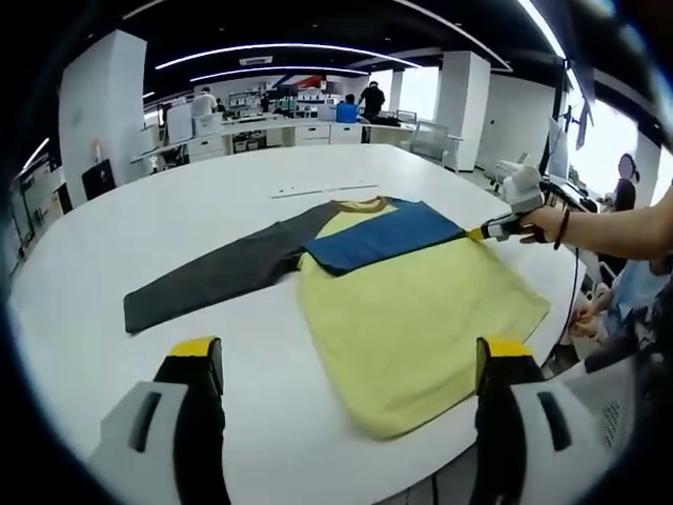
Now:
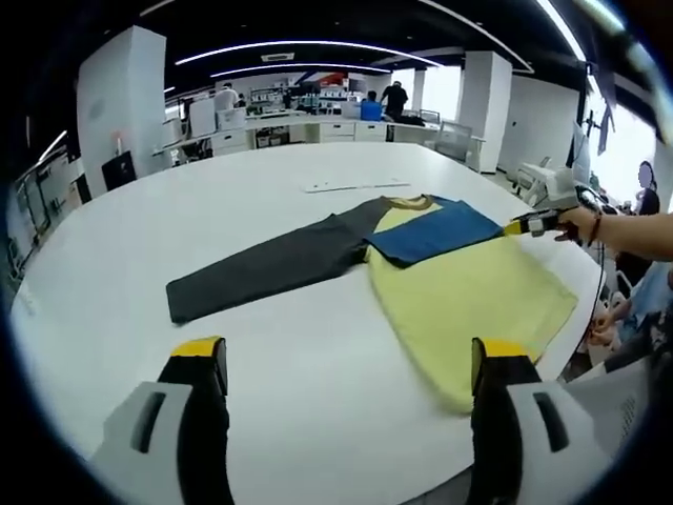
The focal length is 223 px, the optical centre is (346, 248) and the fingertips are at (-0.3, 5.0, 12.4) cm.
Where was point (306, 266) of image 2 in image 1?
[241, 275]
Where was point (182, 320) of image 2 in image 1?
[135, 330]
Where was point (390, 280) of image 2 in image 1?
[319, 289]
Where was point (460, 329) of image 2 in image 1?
[396, 342]
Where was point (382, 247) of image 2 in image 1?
[318, 254]
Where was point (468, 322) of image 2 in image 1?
[410, 333]
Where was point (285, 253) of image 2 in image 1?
[225, 262]
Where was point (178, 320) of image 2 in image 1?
[131, 330]
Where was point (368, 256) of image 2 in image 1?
[301, 263]
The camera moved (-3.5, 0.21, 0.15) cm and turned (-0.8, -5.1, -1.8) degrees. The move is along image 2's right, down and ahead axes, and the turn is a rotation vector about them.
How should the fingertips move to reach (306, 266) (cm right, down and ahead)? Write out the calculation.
In image 1: (241, 275)
Lens distortion: too large to triangulate
Depth by eye ≈ 31.1 cm
Right of the camera ≈ -5.7 cm
Down from the camera ≈ 2.6 cm
From the fingertips = (right, down, depth) − fingertips = (-5.7, 2.6, 31.1) − (-0.3, 5.0, 12.4) = (-5.4, -2.4, 18.7) cm
Between the fingers? no
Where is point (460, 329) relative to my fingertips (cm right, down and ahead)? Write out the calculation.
In image 1: (396, 342)
Lens distortion: too large to triangulate
Depth by eye ≈ 23.1 cm
Right of the camera ≈ 13.7 cm
Down from the camera ≈ 9.9 cm
From the fingertips = (right, down, depth) − fingertips = (13.7, 9.9, 23.1) − (-0.3, 5.0, 12.4) = (14.0, 4.9, 10.7) cm
Between the fingers? no
